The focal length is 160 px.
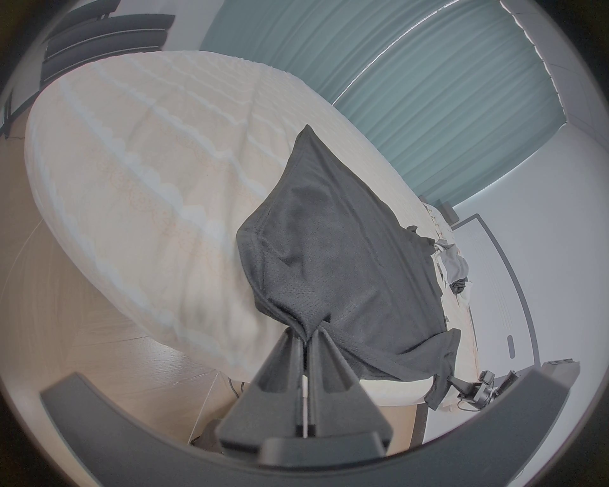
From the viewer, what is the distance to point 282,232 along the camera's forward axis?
0.155 meters

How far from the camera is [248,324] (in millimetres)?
110

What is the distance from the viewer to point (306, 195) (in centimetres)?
20.2

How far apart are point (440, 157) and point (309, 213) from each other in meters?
1.910

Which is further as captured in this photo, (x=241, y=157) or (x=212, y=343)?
(x=241, y=157)

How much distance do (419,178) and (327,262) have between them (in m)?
1.924

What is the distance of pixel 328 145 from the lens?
38.2 centimetres

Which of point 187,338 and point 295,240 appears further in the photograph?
point 295,240

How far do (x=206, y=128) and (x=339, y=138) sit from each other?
46.6 cm

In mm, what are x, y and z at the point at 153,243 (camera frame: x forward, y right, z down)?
(90, -104, 0)

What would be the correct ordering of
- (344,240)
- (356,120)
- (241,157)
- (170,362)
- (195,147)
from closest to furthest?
(195,147) < (241,157) < (344,240) < (170,362) < (356,120)

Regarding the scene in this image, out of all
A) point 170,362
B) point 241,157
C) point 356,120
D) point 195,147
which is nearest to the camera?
point 195,147

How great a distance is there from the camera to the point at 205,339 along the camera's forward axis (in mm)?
96

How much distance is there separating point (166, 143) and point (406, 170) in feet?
6.307

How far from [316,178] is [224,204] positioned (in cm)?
14.8

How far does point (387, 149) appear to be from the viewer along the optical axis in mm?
1375

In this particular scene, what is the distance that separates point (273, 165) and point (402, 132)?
1.682m

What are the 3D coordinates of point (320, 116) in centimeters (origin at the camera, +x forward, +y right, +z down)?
(52.6, 6.6, -47.9)

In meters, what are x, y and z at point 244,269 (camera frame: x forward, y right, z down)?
(0.116, -0.043, 0.019)

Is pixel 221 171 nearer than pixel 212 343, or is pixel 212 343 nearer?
pixel 212 343

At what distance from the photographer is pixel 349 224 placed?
233mm

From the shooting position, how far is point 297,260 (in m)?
0.153

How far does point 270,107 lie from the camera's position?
29.9 centimetres
